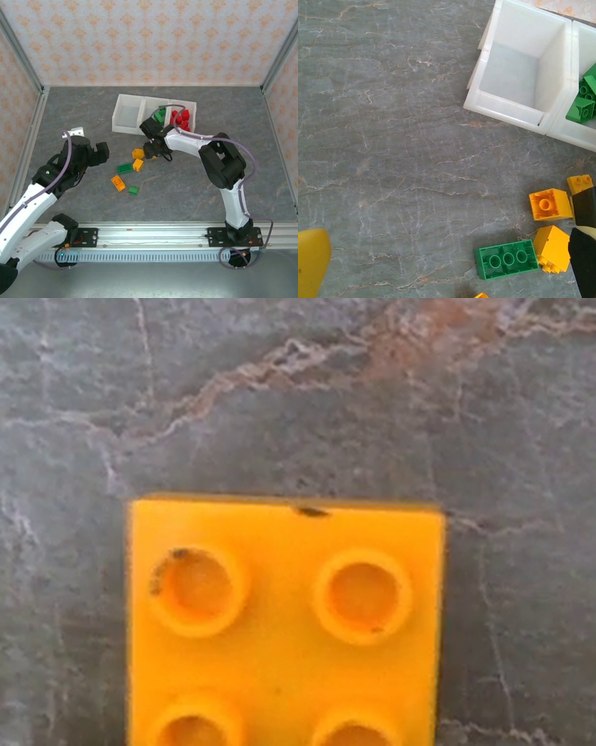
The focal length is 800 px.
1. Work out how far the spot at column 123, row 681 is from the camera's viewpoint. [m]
About 0.095 metres.
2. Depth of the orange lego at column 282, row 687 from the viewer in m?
0.080 metres.
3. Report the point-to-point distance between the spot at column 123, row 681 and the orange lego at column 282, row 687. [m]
Around 0.024 metres.
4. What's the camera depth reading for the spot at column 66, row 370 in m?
About 0.090 metres from the camera.
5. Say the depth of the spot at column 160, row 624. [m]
Roughly 0.080 metres from the viewpoint.
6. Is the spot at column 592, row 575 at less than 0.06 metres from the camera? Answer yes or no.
No
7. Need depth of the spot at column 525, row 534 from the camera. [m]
Close to 0.087 metres.
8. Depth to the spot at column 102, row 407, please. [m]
The depth is 0.090 metres.
